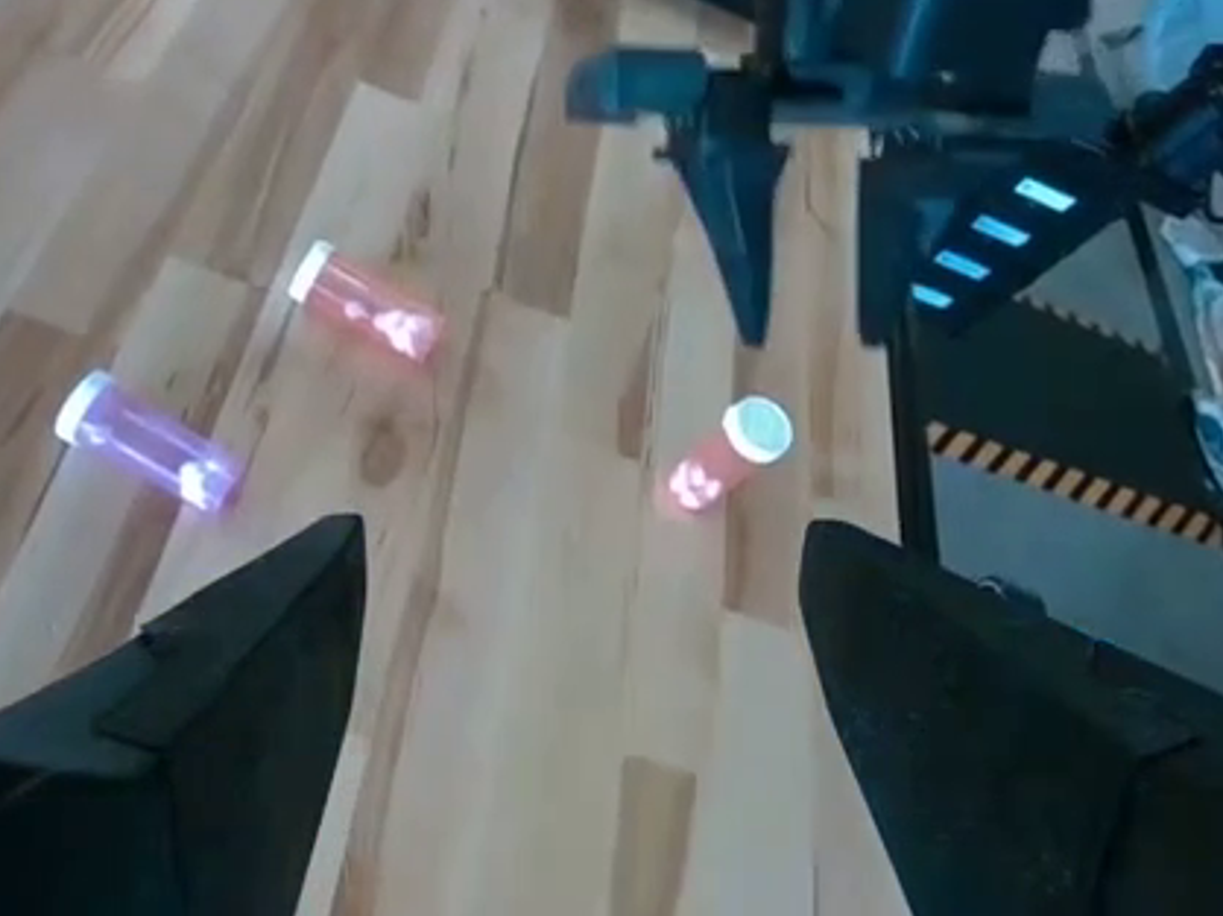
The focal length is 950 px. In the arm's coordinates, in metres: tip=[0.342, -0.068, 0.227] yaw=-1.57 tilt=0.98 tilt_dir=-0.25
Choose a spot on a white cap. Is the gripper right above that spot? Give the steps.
White cap: pixel (759, 431)
Spot straight below the gripper: (289, 857)
Gap right in the picture ≈ 0.156 m
Gap up in the picture ≈ 0.154 m
Picture right, in the arm's axes = (cos(yaw), sin(yaw)) = (cos(-1.57), sin(-1.57)) = (0.001, -1.000)
Picture up, in the arm's axes = (-sin(yaw), cos(yaw)) = (1.000, 0.001)
Move = gap right × picture right + gap up × picture up = 0.156 × (0.001, -1.000) + 0.154 × (1.000, 0.001) = (0.154, -0.156) m
New position = tip + move = (0.342, -0.068) + (0.154, -0.156) = (0.496, -0.224) m
Length of the move = √(0.154² + (-0.156)²) = 0.219 m
Lined up (within 0.02 m)? 0.219 ≥ 0.02, so no
